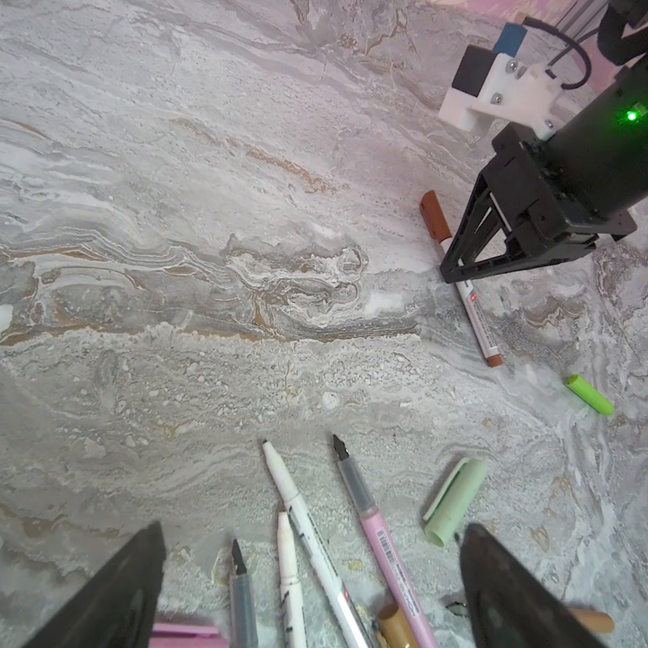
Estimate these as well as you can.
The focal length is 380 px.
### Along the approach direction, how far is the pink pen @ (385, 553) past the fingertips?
7 cm

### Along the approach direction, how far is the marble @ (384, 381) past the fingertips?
14 cm

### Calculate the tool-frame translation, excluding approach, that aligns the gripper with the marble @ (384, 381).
right: 5 cm, then down: 5 cm

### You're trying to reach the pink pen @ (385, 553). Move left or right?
right

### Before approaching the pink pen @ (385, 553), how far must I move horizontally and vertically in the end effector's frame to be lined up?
right: 4 cm, then down: 10 cm

